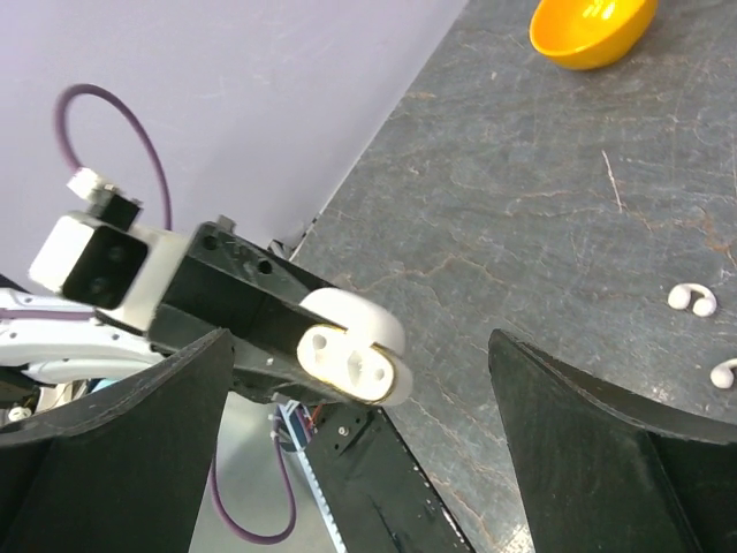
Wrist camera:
1. If I'm looking through this camera, how far away is pixel column 220, row 25?
around 23.3 inches
2. If I'm looking through this camera, how far away is pixel column 469, row 267?
around 18.5 inches
3. If I'm looking through this camera, how far away is pixel column 147, row 437?
around 3.6 inches
4. If I'm looking through this camera, how far away is pixel column 501, row 227?
around 18.1 inches
